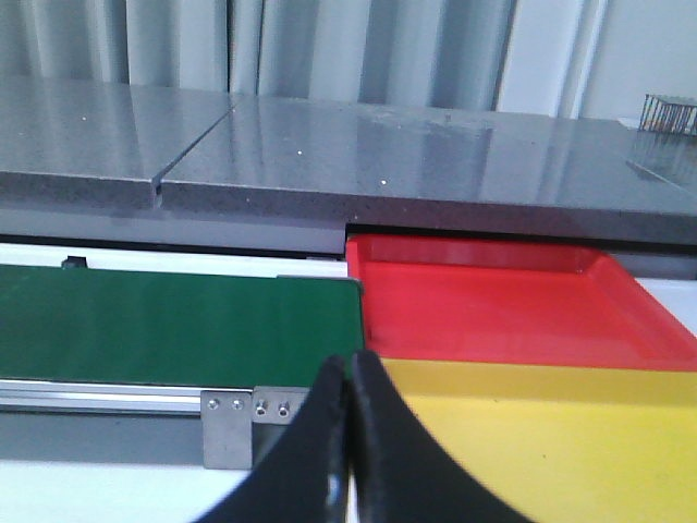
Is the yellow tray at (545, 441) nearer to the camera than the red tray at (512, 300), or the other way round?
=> The yellow tray is closer.
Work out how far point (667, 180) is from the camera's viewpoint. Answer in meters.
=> Roughly 0.764 meters from the viewpoint.
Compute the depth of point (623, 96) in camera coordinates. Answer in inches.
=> Close to 48.3 inches.
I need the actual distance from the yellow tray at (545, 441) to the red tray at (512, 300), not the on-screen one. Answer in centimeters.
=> My estimate is 21.4 centimeters.
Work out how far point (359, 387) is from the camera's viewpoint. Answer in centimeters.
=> Depth: 9.7 centimeters.
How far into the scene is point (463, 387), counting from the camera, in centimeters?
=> Point (463, 387) sits about 45.2 centimeters away.
